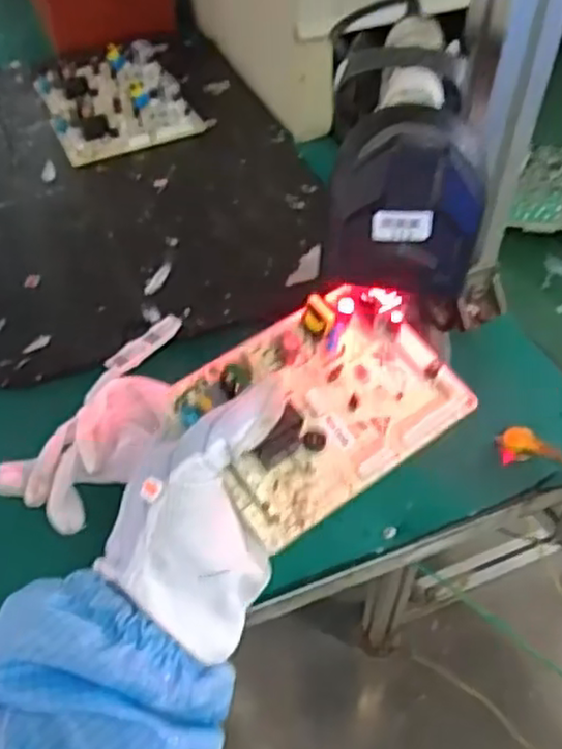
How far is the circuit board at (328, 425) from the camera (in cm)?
36.5
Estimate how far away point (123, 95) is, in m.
0.76
